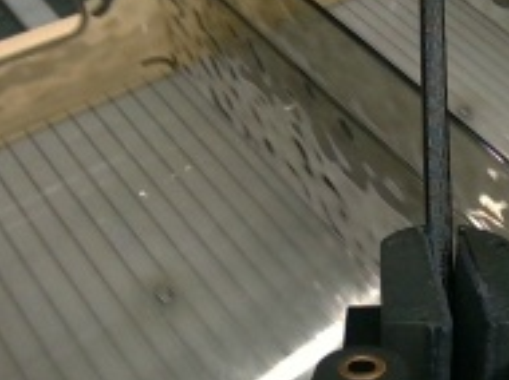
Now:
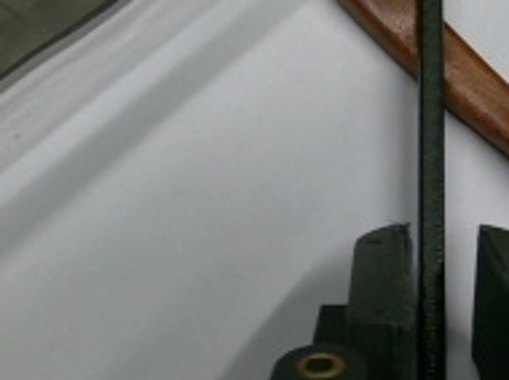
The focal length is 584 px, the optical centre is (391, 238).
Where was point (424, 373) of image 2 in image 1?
on the gripper
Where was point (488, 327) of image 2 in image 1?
on the gripper
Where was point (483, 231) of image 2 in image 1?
on the gripper
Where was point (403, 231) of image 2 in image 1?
on the gripper
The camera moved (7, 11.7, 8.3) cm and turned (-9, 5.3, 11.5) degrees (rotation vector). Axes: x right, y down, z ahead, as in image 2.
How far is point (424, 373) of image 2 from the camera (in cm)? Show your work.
In image 1: it moves with the camera, so can't triangulate
Depth by eye ≈ 9.1 cm
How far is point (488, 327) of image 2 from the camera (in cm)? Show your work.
In image 1: it moves with the camera, so can't triangulate
Depth by eye ≈ 8.9 cm
